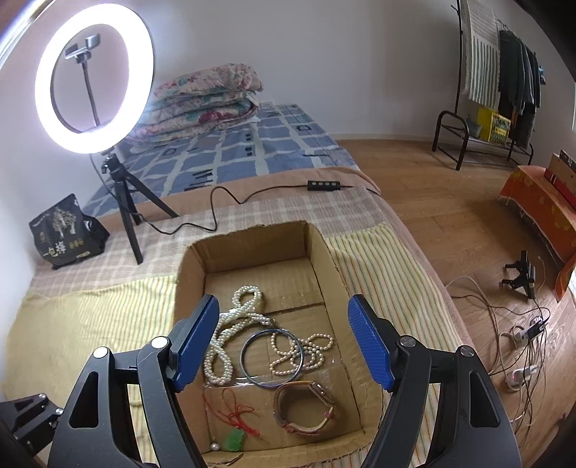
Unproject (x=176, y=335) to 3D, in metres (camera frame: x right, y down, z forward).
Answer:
(-0.044, 0.039, 0.077)

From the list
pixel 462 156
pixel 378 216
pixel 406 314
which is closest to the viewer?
pixel 406 314

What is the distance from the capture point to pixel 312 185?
0.454 metres

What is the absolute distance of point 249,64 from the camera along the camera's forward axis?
1077 mm

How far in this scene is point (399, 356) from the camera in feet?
0.217

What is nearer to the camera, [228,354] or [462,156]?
[228,354]

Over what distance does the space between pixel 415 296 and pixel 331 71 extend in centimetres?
152.3

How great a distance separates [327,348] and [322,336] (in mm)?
16

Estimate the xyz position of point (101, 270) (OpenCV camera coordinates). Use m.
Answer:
(-0.373, 0.063, 0.338)

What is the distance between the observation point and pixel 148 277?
315 millimetres

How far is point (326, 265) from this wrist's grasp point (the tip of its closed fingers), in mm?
132

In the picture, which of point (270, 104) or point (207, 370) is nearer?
point (207, 370)

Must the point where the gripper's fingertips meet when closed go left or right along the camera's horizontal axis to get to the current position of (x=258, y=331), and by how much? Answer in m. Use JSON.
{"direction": "left", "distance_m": 0.030}

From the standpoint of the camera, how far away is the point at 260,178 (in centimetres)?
50.8

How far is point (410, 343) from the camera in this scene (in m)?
0.068

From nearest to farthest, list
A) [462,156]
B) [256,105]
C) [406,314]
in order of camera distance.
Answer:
1. [406,314]
2. [256,105]
3. [462,156]

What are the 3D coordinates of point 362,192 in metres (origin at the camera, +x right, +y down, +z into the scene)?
(0.156, -0.094, 0.415)

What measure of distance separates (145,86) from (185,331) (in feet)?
1.001

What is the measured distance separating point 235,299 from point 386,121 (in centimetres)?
178.1

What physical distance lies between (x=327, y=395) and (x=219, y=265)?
21.9 centimetres

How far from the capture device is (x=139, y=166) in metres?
0.765

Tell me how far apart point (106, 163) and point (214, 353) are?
0.356 metres

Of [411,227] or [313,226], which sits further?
[411,227]

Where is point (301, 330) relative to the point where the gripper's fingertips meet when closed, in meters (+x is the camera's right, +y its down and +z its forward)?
(0.020, 0.068, 0.111)

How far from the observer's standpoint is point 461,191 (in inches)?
38.57

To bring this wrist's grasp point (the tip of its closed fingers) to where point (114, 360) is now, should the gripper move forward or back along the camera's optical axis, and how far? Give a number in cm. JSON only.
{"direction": "back", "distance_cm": 7.1}

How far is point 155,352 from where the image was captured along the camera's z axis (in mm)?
64
